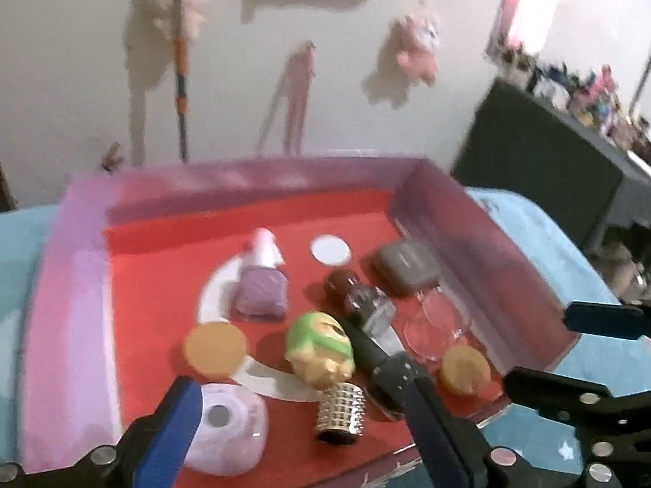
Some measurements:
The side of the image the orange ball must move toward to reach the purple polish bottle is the left.
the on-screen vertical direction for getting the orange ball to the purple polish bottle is up
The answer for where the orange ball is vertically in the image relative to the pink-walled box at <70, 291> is down.
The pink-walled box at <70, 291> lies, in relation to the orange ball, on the left side of it in the image.
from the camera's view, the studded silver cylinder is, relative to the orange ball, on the left.
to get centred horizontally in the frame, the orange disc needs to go right.
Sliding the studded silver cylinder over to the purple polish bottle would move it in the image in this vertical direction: up.
